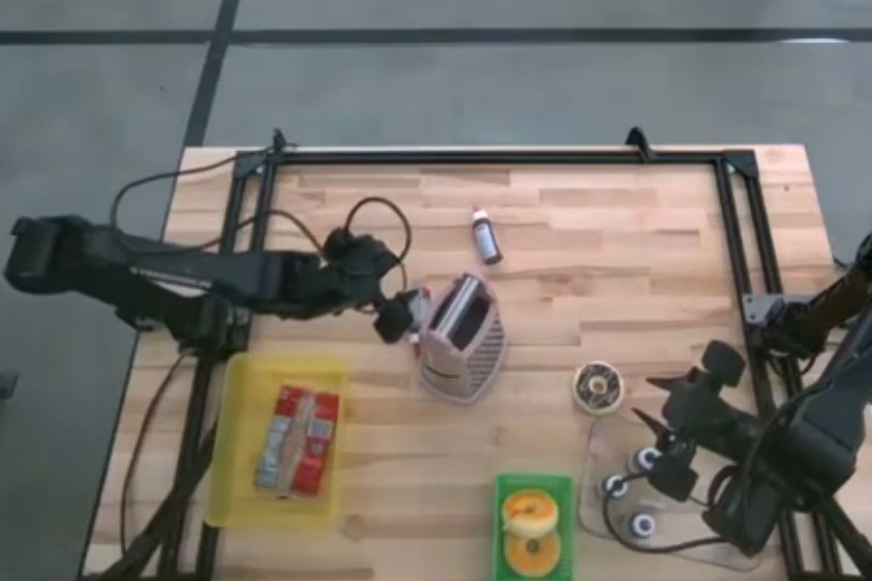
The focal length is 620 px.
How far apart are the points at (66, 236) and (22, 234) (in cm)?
4.2
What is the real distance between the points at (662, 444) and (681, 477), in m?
0.040
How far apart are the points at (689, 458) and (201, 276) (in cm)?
60.9
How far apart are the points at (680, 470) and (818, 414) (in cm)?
17.8
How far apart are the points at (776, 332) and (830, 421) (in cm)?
34.4
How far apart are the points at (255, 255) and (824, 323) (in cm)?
75.3
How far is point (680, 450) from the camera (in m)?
0.716
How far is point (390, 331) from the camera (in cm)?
87.1
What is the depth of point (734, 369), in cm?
72.7
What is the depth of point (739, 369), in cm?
73.5
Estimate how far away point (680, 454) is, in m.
0.712
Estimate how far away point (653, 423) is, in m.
0.747
